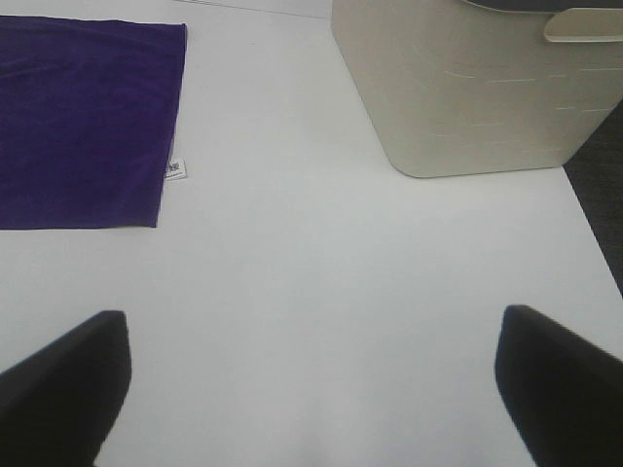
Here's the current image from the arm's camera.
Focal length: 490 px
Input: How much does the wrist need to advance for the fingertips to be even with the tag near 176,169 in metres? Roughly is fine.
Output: 0.34
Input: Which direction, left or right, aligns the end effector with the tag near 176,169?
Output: left
